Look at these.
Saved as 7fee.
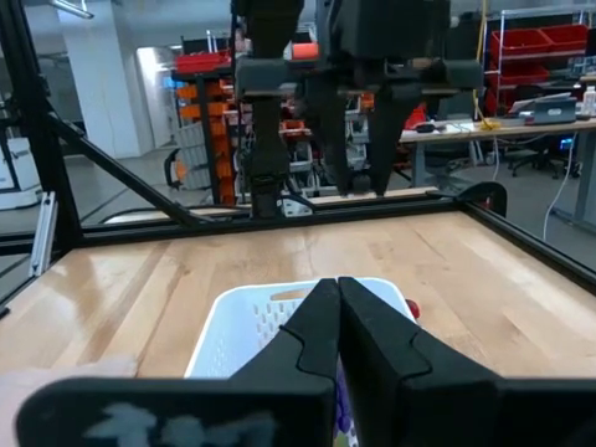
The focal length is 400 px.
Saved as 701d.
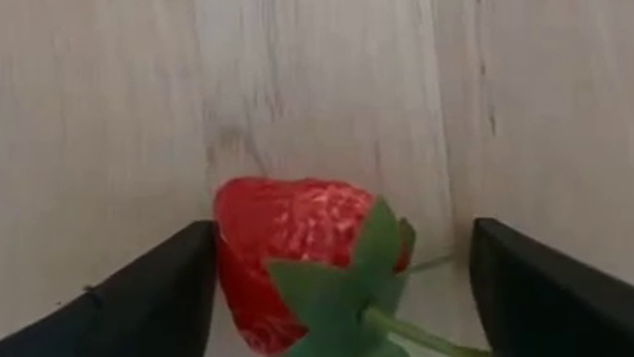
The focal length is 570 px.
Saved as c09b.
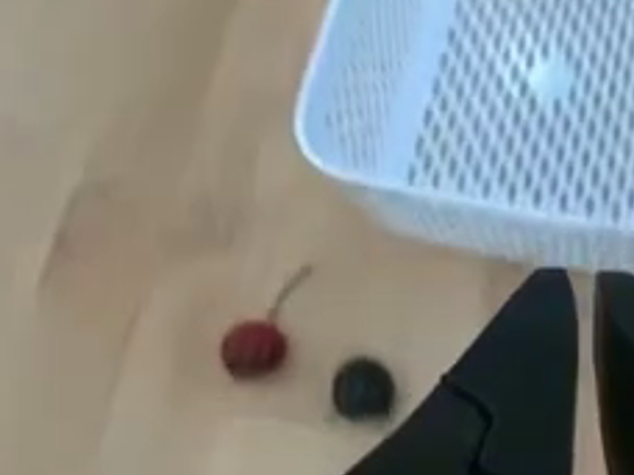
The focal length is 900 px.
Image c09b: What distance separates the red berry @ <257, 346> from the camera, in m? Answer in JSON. {"answer_m": 0.4}
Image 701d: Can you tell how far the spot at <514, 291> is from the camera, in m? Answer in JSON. {"answer_m": 0.1}
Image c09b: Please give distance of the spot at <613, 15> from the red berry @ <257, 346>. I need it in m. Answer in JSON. {"answer_m": 0.2}
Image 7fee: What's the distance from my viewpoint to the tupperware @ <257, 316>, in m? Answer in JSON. {"answer_m": 0.4}
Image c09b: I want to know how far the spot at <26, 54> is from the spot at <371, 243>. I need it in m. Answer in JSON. {"answer_m": 0.2}
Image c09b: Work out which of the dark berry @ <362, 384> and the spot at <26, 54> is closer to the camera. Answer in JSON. {"answer": "dark berry @ <362, 384>"}
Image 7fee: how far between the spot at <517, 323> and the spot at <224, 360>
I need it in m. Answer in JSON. {"answer_m": 0.3}
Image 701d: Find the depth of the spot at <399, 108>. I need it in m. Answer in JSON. {"answer_m": 0.1}
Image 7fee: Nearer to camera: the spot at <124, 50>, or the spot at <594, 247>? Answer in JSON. {"answer": "spot at <594, 247>"}
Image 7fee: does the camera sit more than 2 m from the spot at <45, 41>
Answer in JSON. {"answer": true}
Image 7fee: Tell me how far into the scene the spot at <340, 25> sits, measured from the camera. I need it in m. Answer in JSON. {"answer_m": 0.3}
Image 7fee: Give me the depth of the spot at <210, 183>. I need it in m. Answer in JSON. {"answer_m": 2.8}
